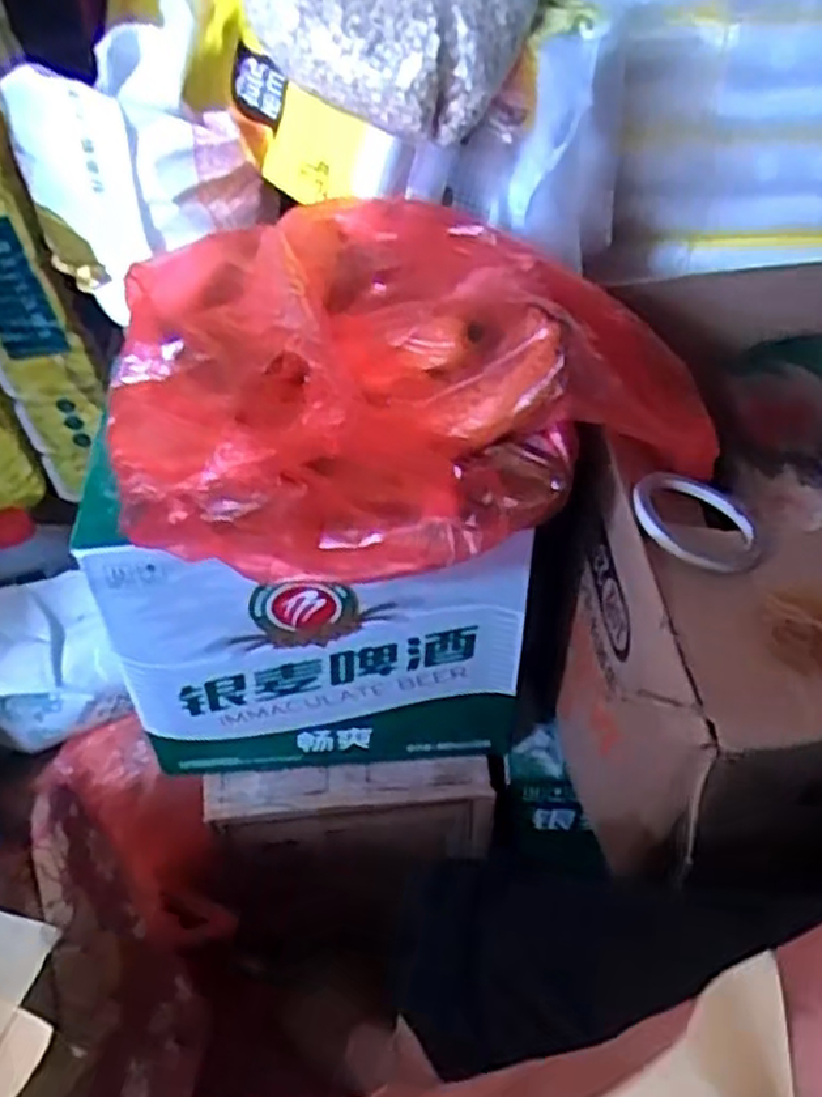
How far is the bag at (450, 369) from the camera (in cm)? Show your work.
Edges: (109, 461), (685, 365)
True span ≈ 36.9 cm
Span in pixels = √((685 - 109)² + (461 - 365)²) = 584 px
Focal length ≈ 970 px
Depth = focal length · true span / span in pixels = 970 · 36.9 / 584 = 61.3 cm
